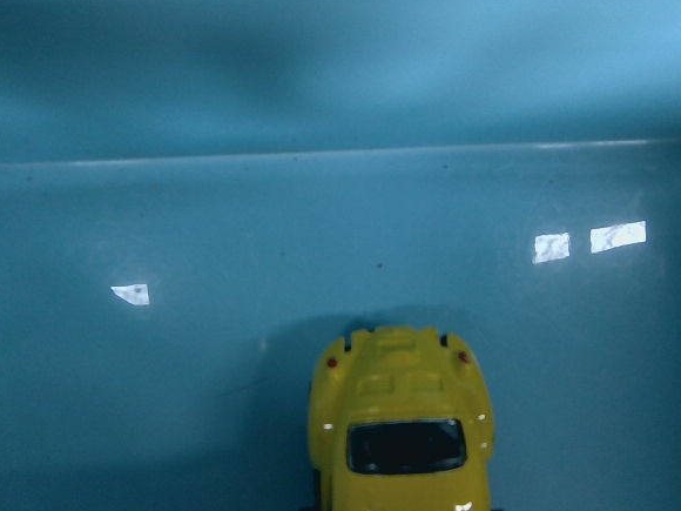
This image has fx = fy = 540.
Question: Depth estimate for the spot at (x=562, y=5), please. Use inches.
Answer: 3 in

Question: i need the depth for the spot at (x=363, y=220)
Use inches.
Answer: 6 in

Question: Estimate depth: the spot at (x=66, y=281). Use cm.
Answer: 16 cm

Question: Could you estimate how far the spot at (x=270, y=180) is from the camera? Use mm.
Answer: 159 mm

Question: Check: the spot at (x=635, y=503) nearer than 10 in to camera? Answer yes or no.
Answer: yes

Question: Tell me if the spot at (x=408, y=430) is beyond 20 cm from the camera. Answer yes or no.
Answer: no

